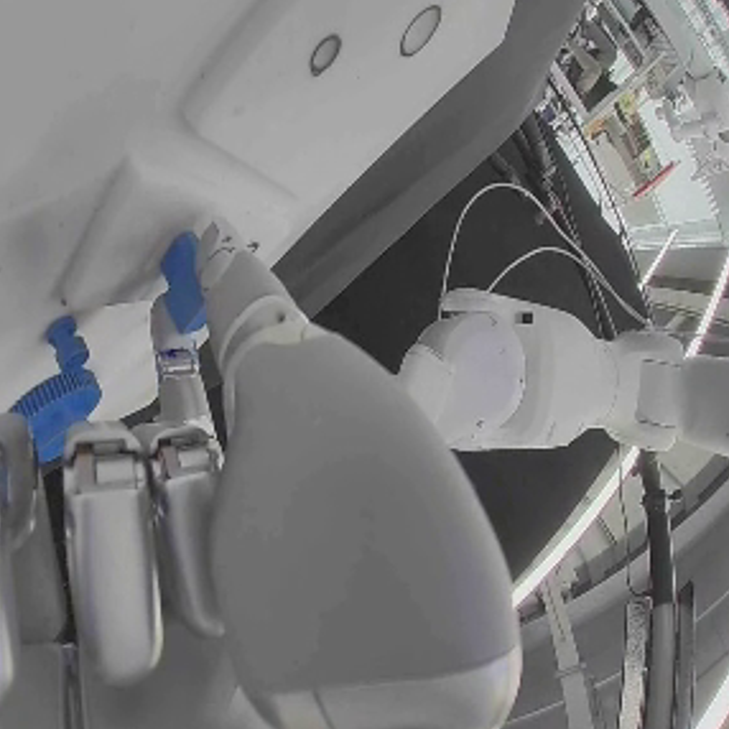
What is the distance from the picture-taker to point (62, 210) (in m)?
0.07

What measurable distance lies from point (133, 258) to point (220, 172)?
4.2 cm

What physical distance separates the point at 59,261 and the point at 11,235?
25mm

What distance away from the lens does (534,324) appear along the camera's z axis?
0.31m

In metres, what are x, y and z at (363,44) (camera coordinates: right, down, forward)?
(0.006, -0.091, 0.106)

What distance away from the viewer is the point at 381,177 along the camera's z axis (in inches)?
10.87

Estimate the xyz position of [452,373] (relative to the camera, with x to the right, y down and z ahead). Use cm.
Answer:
(6.2, 0.5, 24.4)

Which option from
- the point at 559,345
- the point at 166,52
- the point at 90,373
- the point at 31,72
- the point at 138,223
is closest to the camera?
the point at 31,72

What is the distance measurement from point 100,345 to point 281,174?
0.12 m

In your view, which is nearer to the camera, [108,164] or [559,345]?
[108,164]

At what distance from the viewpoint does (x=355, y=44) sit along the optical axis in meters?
0.10

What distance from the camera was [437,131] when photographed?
0.28 m

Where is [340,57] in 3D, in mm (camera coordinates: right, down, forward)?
(-3, -85, 103)

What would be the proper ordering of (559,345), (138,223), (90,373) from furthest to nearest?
(559,345)
(90,373)
(138,223)

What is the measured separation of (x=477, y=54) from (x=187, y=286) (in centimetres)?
21.2

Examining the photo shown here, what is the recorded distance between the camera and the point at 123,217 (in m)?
0.09

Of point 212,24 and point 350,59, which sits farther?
point 350,59

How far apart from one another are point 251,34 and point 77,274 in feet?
0.27

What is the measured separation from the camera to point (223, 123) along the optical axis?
3.52 inches

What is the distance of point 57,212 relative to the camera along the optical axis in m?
0.07

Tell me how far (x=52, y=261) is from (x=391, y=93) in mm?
158

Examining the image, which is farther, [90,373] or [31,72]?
[90,373]

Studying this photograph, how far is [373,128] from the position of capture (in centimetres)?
17.5
